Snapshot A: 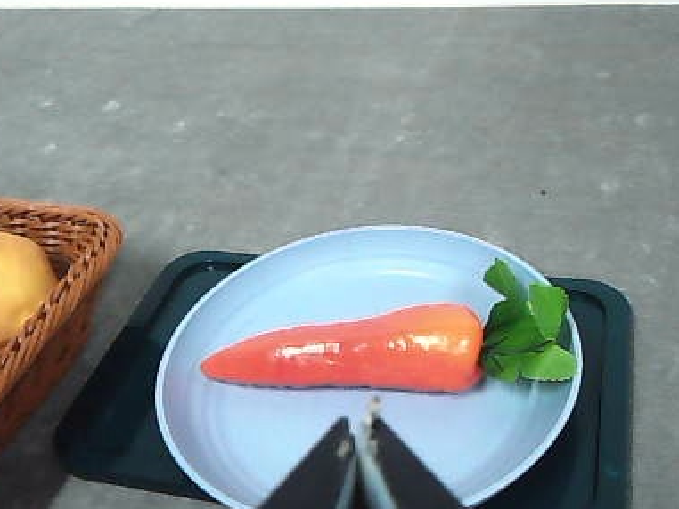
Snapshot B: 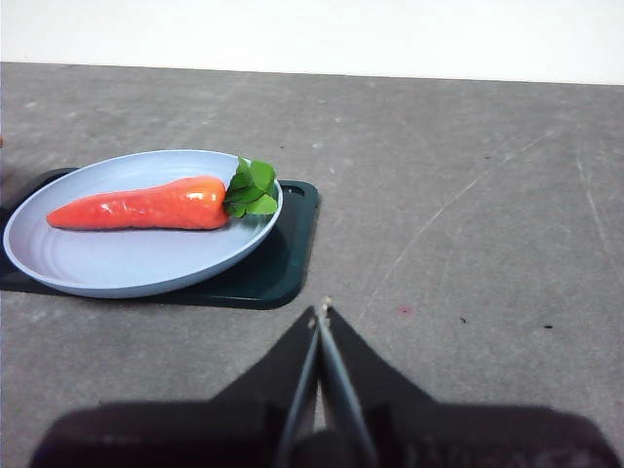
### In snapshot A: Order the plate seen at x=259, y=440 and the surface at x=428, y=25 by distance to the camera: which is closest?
The plate seen at x=259, y=440.

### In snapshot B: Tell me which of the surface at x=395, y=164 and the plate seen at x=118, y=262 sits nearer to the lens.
The plate seen at x=118, y=262.

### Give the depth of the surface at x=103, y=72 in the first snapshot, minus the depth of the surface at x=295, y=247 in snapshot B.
40.2 centimeters.

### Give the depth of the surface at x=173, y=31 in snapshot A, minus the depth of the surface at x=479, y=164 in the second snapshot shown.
32.9 centimeters.

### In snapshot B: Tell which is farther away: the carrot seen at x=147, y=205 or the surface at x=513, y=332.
The carrot seen at x=147, y=205.

